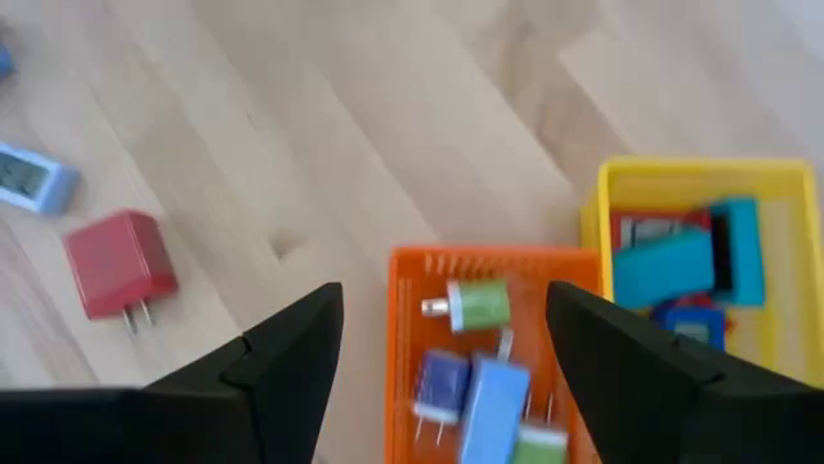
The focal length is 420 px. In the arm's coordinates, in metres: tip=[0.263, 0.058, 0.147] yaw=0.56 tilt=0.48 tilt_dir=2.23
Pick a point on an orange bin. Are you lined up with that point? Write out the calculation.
Orange bin: at (496, 374)
Spot straight below the gripper: (440, 290)
Offset right in the image ≈ 0.028 m
Offset up in the image ≈ -0.042 m
Image right, in the arm's axes = (cos(yaw), sin(yaw)) = (cos(0.56), sin(0.56)) = (0.847, 0.531)
Image up, in the arm's axes = (-sin(yaw), cos(yaw)) = (-0.531, 0.847)
Move = offset right × image right + offset up × image up = 0.028 × (0.847, 0.531) + (-0.042) × (-0.531, 0.847) = (0.046, -0.021) m
Goal = tip + move = (0.263, 0.058) + (0.046, -0.021) = (0.309, 0.037) m
Length of the move = √(0.046² + (-0.021)²) = 0.051 m
Lined up (within 0.02 m)? 0.051 ≥ 0.02, so no
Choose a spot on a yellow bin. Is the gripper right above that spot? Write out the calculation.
Yellow bin: at (787, 245)
Spot straight below the gripper: (440, 290)
Offset right in the image ≈ 0.188 m
Offset up in the image ≈ 0.025 m
Image right, in the arm's axes = (cos(yaw), sin(yaw)) = (cos(0.56), sin(0.56)) = (0.847, 0.531)
Image up, in the arm's axes = (-sin(yaw), cos(yaw)) = (-0.531, 0.847)
Move = offset right × image right + offset up × image up = 0.188 × (0.847, 0.531) + 0.025 × (-0.531, 0.847) = (0.146, 0.121) m
Goal = tip + move = (0.263, 0.058) + (0.146, 0.121) = (0.409, 0.179) m
Length of the move = √(0.146² + 0.121²) = 0.190 m
Lined up (within 0.02 m)? 0.190 ≥ 0.02, so no
